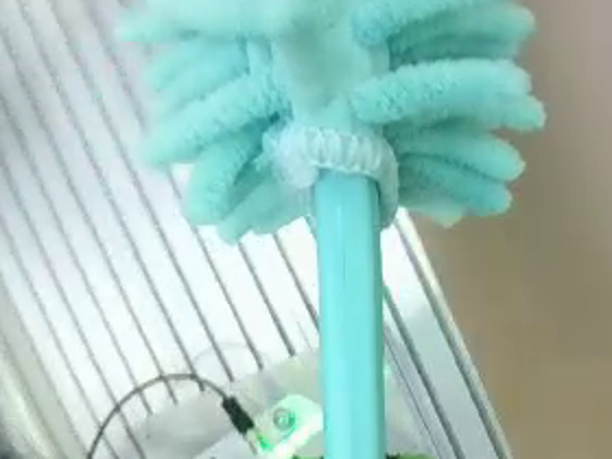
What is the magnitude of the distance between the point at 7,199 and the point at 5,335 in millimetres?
127

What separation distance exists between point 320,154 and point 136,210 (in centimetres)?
53.4

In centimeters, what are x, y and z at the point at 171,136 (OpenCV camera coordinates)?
(-2.3, -1.6, 13.3)

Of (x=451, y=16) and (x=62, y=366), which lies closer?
(x=451, y=16)

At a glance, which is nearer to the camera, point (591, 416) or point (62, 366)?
point (591, 416)

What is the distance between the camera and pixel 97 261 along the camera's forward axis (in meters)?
0.651

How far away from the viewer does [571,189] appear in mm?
382

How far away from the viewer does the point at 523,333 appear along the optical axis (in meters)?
0.401

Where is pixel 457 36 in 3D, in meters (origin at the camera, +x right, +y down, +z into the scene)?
(0.024, -0.032, 0.125)

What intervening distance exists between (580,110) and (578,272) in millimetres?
82

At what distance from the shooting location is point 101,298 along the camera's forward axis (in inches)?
25.77

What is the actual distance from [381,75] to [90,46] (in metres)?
0.557

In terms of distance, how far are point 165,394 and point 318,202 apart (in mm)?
560

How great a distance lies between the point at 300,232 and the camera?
1.922 ft

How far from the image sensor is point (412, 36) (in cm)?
12.2

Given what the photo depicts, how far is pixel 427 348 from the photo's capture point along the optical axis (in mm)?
578

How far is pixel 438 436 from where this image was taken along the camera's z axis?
579 mm

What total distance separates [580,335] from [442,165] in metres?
0.290

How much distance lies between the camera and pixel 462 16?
12.3 cm

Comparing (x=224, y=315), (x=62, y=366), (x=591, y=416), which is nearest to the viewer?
(x=591, y=416)

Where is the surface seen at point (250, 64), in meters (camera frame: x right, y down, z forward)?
(-0.009, -0.026, 0.123)

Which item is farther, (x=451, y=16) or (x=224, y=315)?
(x=224, y=315)

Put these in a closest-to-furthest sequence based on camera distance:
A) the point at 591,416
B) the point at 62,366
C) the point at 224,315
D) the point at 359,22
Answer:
1. the point at 359,22
2. the point at 591,416
3. the point at 224,315
4. the point at 62,366
